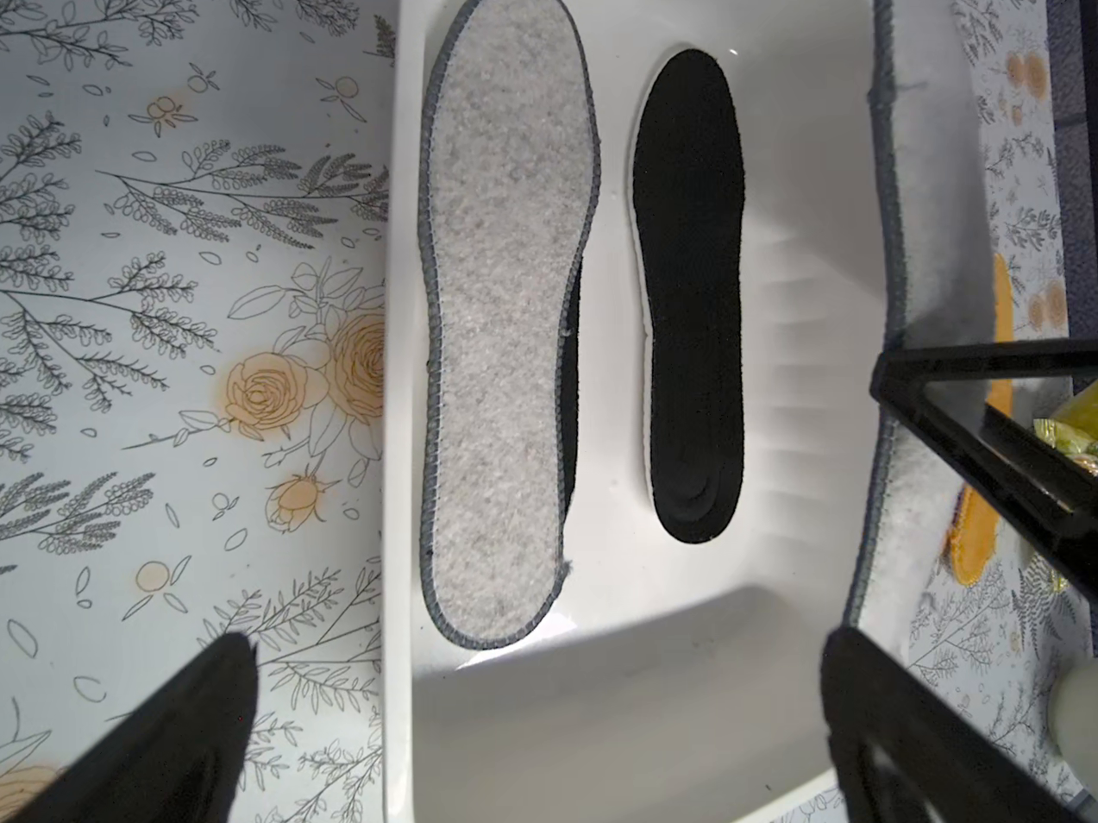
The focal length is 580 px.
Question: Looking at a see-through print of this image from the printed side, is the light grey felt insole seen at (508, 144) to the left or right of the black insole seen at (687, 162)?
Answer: left

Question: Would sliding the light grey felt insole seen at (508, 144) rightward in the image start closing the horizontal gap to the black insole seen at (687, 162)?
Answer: yes

